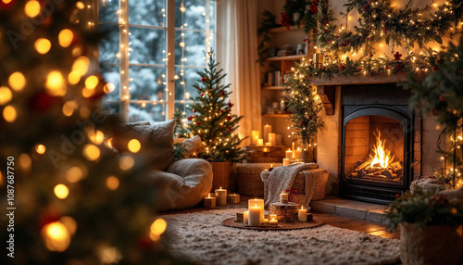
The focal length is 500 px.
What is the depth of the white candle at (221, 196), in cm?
505.7
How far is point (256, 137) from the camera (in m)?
6.21
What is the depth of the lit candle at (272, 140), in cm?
616.4
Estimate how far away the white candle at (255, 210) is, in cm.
385.5
